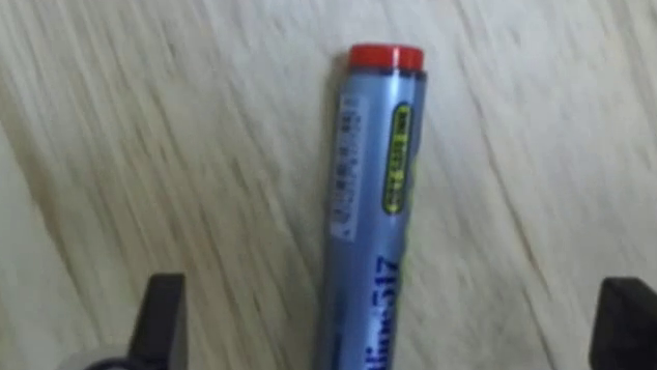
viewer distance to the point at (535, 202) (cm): 19.3
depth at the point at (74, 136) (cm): 17.5
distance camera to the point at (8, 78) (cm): 17.2
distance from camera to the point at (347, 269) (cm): 17.1
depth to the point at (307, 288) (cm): 18.7
